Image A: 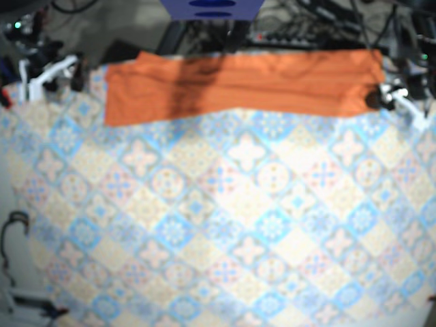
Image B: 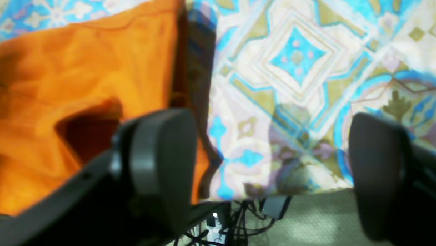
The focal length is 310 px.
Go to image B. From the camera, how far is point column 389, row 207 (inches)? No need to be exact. 3
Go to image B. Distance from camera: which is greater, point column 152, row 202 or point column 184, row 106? point column 184, row 106
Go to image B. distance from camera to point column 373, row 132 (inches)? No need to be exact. 4
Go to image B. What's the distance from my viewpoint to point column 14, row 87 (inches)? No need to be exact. 9
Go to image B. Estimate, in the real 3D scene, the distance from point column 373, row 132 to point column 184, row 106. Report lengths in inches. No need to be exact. 6
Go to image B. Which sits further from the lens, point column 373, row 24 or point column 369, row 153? point column 373, row 24
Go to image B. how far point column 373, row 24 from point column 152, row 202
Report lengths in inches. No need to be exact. 7
